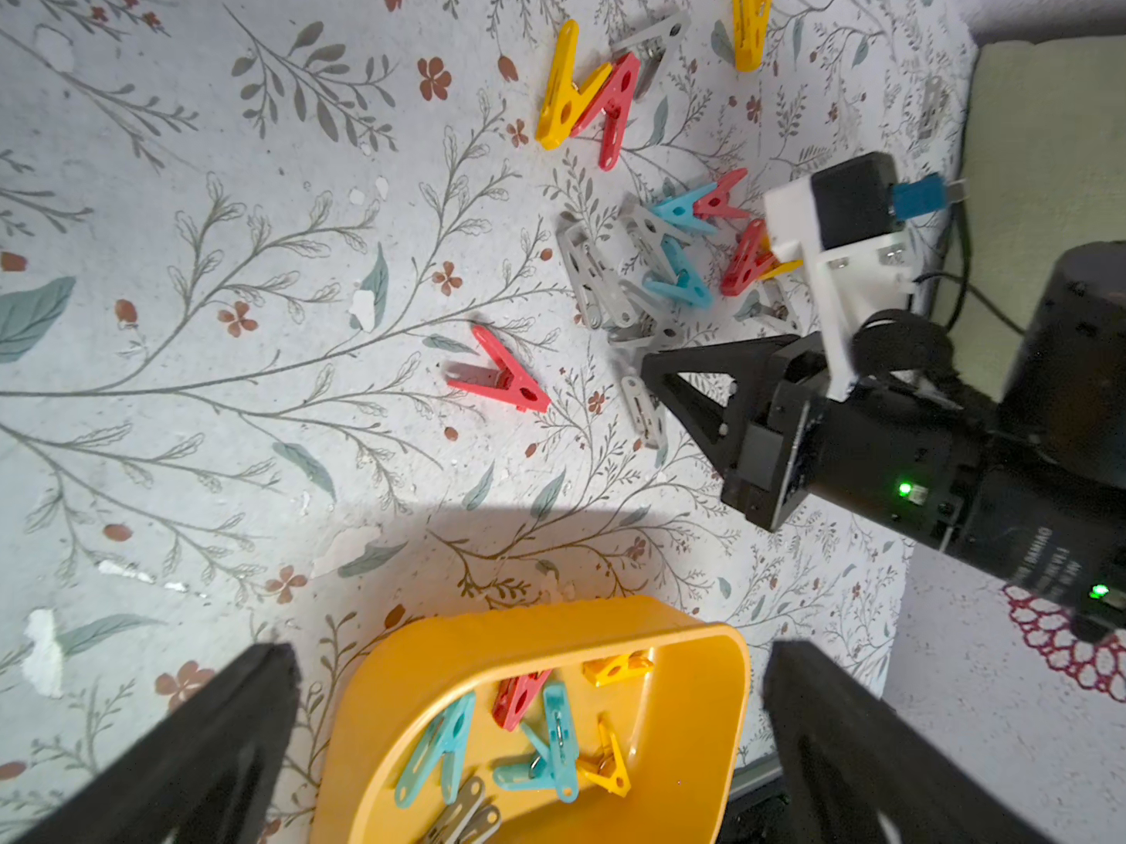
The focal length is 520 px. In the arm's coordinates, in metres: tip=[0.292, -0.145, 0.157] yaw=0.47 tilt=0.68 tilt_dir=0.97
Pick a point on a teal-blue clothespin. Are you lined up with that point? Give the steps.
Teal-blue clothespin: pixel (444, 742)
Going straight down, the gripper lands at: (335, 455)
Offset right in the picture ~ 0.036 m
Offset up in the picture ~ -0.135 m
Picture right, in the arm's axes = (cos(yaw), sin(yaw)) = (cos(0.47), sin(0.47)) = (0.892, 0.453)
Picture up, in the arm's axes = (-sin(yaw), cos(yaw)) = (-0.453, 0.892)
Move = offset right * picture right + offset up * picture up = 0.036 * (0.892, 0.453) + (-0.135) * (-0.453, 0.892) = (0.093, -0.104) m
Target = tip + move = (0.292, -0.145) + (0.093, -0.104) = (0.385, -0.249) m
Distance to move = sqrt(0.093**2 + (-0.104)**2) = 0.140 m
Lined up (within 0.02 m)? 0.140 >= 0.02, so no
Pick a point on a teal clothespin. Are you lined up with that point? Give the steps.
Teal clothespin: pixel (676, 211)
Going straight down, the gripper lands at: (335, 455)
Offset right in the picture ~ 0.201 m
Offset up in the picture ~ 0.106 m
Picture right, in the arm's axes = (cos(yaw), sin(yaw)) = (cos(0.47), sin(0.47)) = (0.892, 0.453)
Picture up, in the arm's axes = (-sin(yaw), cos(yaw)) = (-0.453, 0.892)
Move = offset right * picture right + offset up * picture up = 0.201 * (0.892, 0.453) + 0.106 * (-0.453, 0.892) = (0.131, 0.186) m
Target = tip + move = (0.292, -0.145) + (0.131, 0.186) = (0.423, 0.041) m
Distance to move = sqrt(0.131**2 + 0.186**2) = 0.228 m
Lined up (within 0.02 m)? 0.228 >= 0.02, so no
